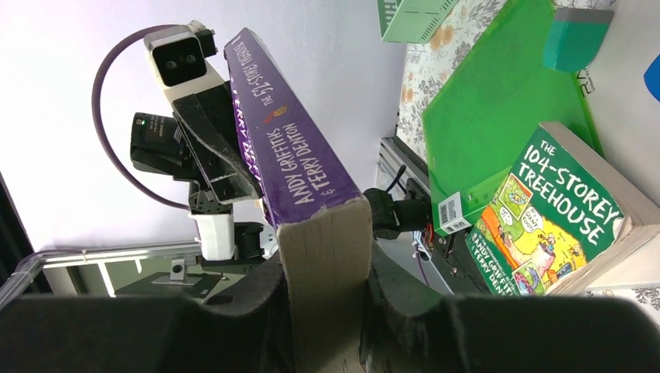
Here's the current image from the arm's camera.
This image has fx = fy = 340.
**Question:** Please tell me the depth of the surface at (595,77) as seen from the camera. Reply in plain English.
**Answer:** The camera is separated from the surface at (595,77) by 31.0 centimetres.

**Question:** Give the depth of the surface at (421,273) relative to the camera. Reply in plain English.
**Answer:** From the lens, the surface at (421,273) is about 8.9 centimetres away.

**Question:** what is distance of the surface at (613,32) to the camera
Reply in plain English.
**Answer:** From where the picture was taken, the surface at (613,32) is about 29.5 centimetres away.

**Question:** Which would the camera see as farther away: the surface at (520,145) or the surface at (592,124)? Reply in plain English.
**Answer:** Seen from the camera, of the surface at (520,145) and the surface at (592,124) the further one is the surface at (520,145).

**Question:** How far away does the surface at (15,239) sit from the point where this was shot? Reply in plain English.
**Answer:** As far as I can tell, the surface at (15,239) is 215.8 centimetres from the camera.

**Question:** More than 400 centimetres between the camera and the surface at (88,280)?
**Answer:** No

